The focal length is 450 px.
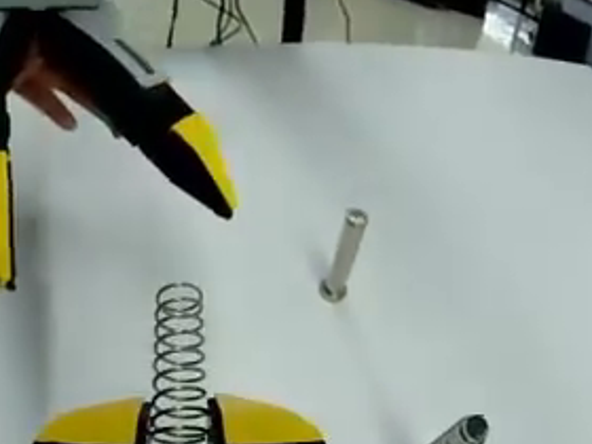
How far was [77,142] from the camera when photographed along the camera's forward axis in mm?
338

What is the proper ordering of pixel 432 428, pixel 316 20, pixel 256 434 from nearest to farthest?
pixel 256 434, pixel 432 428, pixel 316 20

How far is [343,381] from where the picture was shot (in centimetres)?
22.0

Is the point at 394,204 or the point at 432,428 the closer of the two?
the point at 432,428

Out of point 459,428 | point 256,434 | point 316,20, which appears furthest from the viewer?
point 316,20

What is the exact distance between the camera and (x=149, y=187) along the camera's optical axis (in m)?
0.309

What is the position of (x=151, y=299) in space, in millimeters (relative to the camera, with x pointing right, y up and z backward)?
(-78, -43, -235)

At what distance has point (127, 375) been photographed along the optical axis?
19.8cm

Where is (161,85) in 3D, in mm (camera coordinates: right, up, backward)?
(-61, 65, -199)

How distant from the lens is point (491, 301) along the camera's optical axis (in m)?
0.279

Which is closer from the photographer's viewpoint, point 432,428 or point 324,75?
point 432,428

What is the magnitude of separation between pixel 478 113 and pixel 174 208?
0.394 m

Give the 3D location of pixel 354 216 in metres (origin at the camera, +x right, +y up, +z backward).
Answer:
(0.030, 0.003, -0.228)

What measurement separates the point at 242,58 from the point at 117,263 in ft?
1.159

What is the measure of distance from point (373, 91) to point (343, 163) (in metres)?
0.167

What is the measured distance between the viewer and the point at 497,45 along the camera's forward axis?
3819mm

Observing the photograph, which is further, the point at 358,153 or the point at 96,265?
the point at 358,153

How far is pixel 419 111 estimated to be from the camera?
47.7 centimetres

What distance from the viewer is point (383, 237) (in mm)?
309

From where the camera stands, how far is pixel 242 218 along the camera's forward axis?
29.9 centimetres

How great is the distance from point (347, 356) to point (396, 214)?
0.132 meters

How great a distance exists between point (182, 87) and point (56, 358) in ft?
1.052

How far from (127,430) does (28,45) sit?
193 mm
